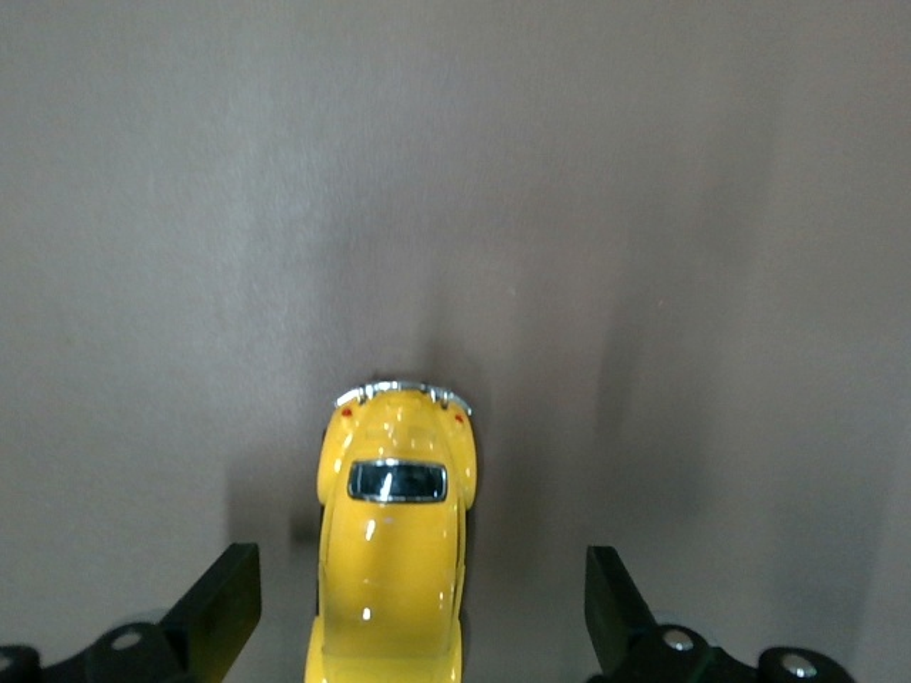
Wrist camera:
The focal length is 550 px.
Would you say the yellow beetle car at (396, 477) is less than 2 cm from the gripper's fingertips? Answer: No.
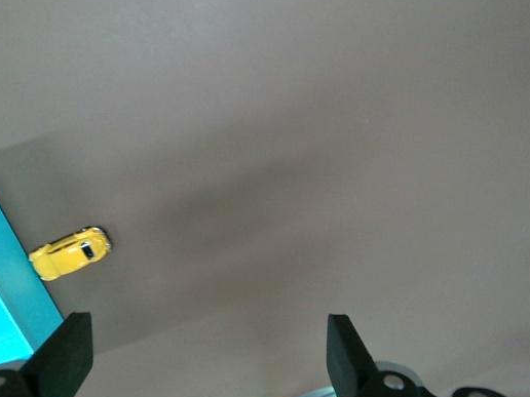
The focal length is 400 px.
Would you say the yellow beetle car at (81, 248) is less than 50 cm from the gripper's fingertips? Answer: Yes.
